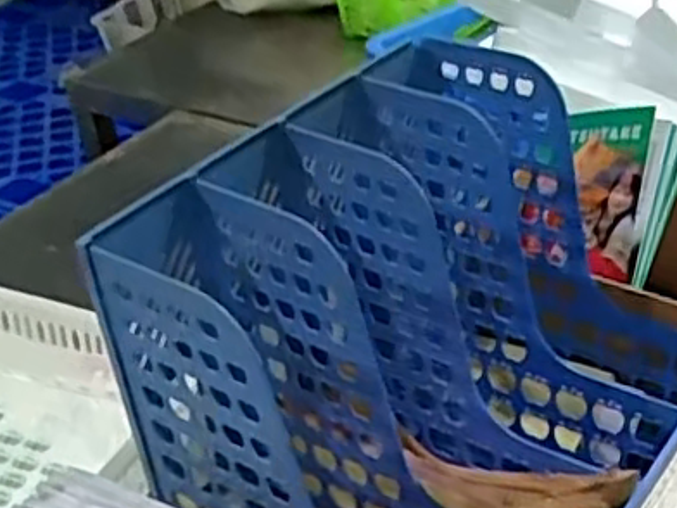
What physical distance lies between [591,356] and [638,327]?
52 millimetres

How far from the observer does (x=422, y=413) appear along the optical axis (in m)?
0.676

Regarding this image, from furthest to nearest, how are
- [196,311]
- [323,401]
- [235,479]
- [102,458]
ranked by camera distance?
[102,458] → [323,401] → [235,479] → [196,311]

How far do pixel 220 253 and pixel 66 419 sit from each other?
30.0 cm

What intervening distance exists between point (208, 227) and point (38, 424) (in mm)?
325

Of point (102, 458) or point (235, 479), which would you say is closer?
point (235, 479)

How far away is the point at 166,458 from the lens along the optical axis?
0.592 metres

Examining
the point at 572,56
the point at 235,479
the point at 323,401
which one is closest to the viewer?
the point at 235,479

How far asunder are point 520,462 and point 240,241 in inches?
9.17

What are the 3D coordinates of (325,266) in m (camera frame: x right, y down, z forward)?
(-0.007, 0.008, 0.537)

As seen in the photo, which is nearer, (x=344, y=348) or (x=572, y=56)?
(x=344, y=348)

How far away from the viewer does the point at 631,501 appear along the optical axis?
57.0 cm

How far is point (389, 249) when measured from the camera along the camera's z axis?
61.8 centimetres

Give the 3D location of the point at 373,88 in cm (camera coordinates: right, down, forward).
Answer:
(2.4, -10.6, 65.9)

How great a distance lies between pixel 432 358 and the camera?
0.643 m

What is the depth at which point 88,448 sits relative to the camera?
2.622ft

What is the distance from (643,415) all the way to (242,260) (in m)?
0.296

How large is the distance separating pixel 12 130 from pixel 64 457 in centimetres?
195.3

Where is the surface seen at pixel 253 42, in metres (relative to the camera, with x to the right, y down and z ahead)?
(-0.123, -0.307, 1.516)

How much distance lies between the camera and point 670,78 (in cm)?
95.8

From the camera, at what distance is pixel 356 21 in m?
1.460

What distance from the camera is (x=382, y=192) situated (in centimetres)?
59.7
